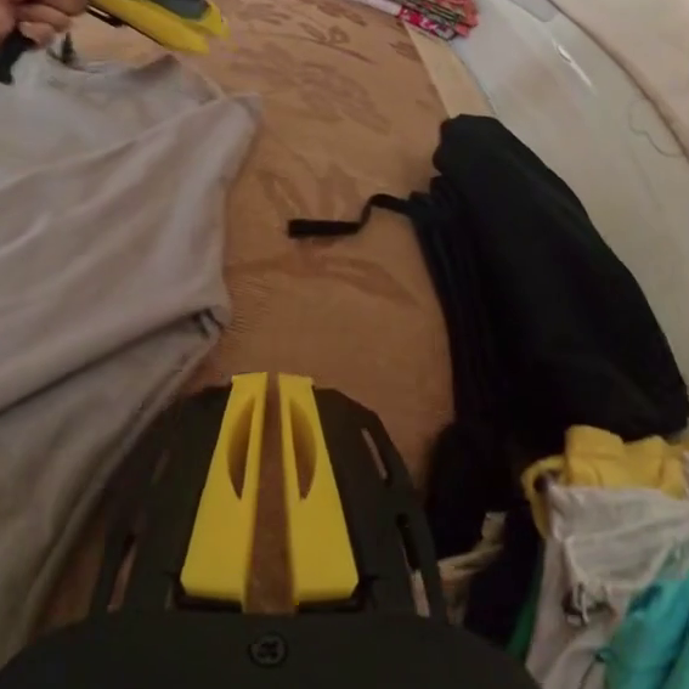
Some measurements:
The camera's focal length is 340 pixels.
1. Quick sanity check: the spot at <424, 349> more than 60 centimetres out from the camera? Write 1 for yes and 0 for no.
0
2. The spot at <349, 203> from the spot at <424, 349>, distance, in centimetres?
15.7
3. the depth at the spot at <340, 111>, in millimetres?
396
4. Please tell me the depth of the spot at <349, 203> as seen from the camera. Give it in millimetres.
326
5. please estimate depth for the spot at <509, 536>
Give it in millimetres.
205
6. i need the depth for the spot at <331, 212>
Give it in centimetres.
31.1
